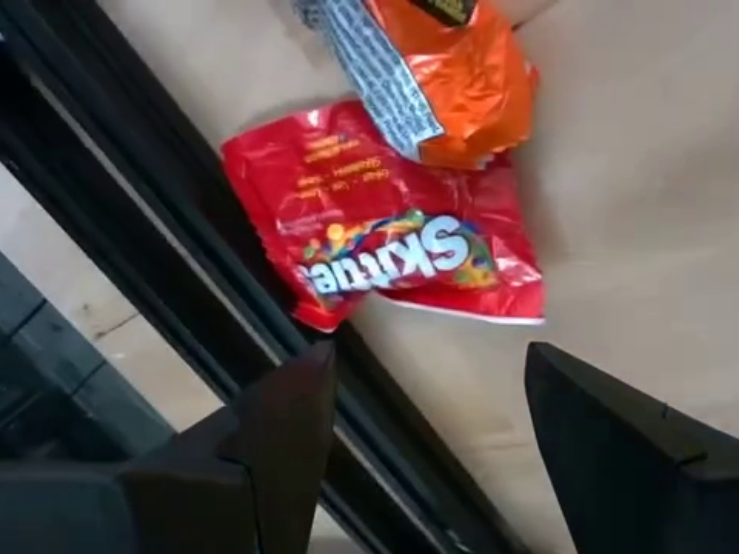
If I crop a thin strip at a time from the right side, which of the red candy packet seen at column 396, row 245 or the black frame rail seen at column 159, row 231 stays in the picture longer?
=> The black frame rail
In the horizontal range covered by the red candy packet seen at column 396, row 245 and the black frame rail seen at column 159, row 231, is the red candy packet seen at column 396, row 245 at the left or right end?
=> Right
